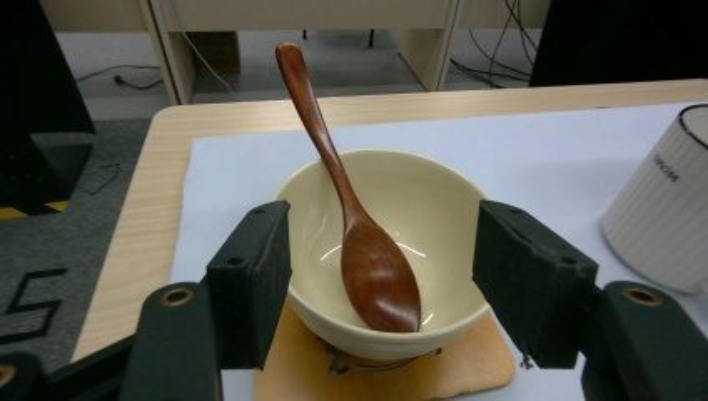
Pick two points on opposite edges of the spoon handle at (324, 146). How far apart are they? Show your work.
Physical size ≈ 11.0 cm
Edges: (284, 44), (351, 216)
Size in the image = √((351 - 284)² + (216 - 44)²) = 185 px
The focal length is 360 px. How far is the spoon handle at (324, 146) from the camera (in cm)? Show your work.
Distance from the camera = focal length × physical size / size in the image = 360 × 11.0 / 185 = 21.4 cm
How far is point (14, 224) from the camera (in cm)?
107.5
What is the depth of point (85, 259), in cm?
100.0
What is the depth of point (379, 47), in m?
2.252
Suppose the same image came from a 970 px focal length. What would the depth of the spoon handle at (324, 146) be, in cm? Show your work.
Distance from the camera = focal length × physical size / size in the image = 970 × 11.0 / 185 = 57.7 cm
